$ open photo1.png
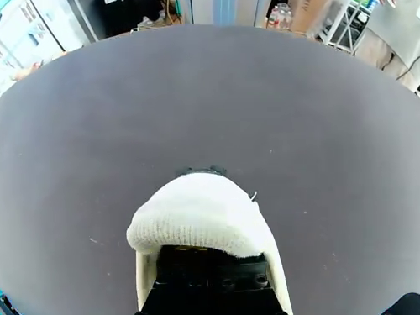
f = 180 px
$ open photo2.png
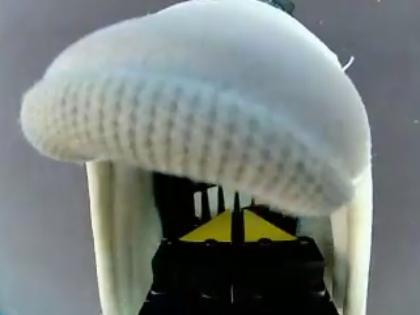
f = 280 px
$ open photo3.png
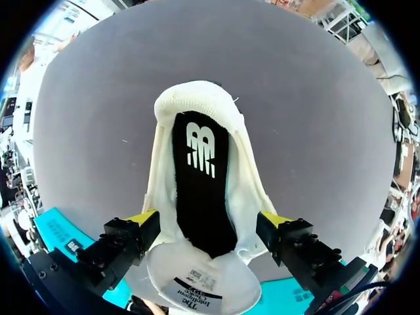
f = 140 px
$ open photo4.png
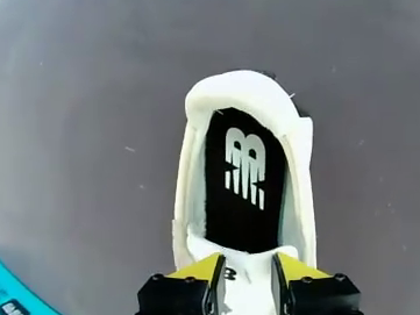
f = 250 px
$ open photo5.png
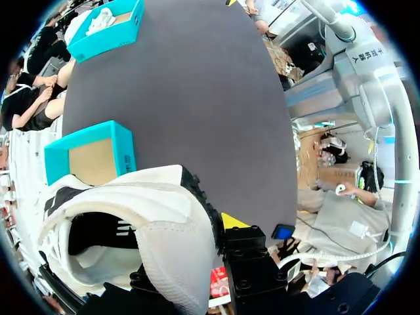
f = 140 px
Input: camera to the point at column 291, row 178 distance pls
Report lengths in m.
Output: About 0.546 m.
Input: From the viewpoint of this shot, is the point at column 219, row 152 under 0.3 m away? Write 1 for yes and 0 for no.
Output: 0
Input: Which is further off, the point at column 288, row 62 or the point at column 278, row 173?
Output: The point at column 288, row 62.
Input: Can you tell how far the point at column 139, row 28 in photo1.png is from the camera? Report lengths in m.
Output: About 1.390 m.
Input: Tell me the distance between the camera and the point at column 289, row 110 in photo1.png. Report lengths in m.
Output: About 0.193 m.
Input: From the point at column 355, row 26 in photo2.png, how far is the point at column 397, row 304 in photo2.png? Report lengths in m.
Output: About 0.201 m.
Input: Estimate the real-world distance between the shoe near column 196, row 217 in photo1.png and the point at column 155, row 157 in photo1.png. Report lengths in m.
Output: About 0.130 m.
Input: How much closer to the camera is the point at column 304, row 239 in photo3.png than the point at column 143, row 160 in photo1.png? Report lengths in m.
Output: 0.122 m.
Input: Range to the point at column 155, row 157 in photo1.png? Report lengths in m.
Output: About 0.177 m.
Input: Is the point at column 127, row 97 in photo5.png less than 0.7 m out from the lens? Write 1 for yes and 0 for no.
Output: 1
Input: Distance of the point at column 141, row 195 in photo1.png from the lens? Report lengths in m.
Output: About 0.164 m.
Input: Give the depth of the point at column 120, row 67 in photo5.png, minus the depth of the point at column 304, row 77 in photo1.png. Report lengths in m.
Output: 0.143 m.
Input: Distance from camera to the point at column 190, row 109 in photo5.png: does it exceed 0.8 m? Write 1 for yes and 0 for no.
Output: 0
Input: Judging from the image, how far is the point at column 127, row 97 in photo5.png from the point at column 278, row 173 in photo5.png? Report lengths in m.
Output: About 0.634 m.
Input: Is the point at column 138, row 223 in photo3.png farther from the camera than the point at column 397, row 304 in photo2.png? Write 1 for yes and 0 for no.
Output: 0
